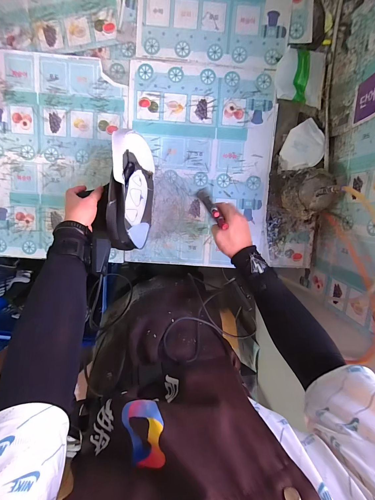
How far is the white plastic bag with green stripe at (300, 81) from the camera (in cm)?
60.5
